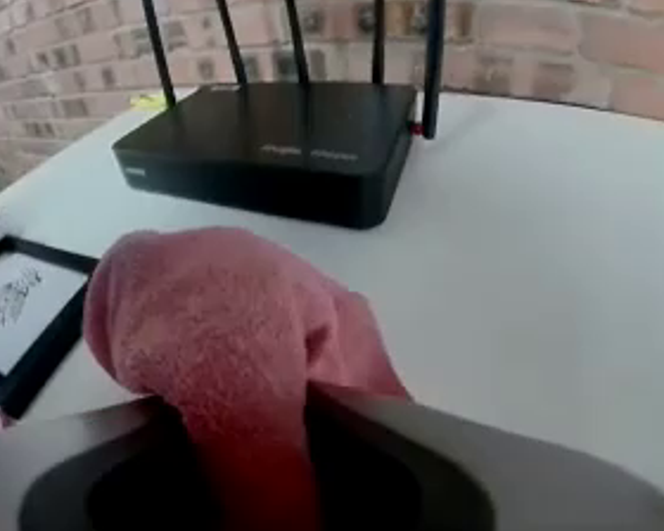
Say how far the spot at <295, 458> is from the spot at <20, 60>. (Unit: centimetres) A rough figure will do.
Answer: 106 cm
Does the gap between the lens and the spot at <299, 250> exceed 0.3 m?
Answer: No
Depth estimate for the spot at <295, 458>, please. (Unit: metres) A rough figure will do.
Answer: 0.09 m
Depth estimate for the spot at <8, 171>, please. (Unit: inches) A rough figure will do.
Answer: 39 in
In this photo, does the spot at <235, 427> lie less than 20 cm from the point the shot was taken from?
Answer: Yes
